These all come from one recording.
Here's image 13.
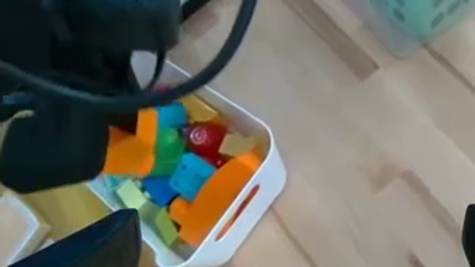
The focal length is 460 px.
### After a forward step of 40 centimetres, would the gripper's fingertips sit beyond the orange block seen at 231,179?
Yes.

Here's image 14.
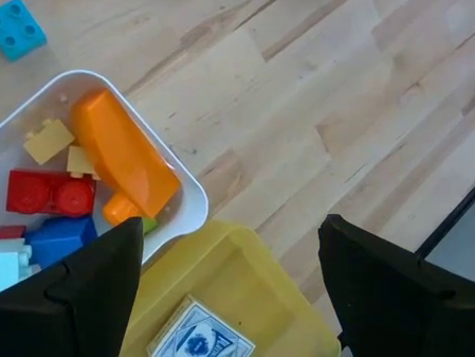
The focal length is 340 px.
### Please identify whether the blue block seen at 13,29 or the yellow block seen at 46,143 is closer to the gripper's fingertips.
The yellow block.

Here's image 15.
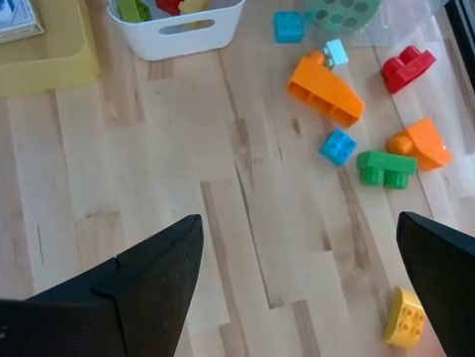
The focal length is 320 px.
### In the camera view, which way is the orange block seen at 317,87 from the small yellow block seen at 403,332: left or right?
Left.

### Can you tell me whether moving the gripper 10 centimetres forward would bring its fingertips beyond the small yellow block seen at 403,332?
No.

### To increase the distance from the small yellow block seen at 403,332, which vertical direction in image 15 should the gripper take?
Up.

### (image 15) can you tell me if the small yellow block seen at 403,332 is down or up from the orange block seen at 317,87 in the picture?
Down.

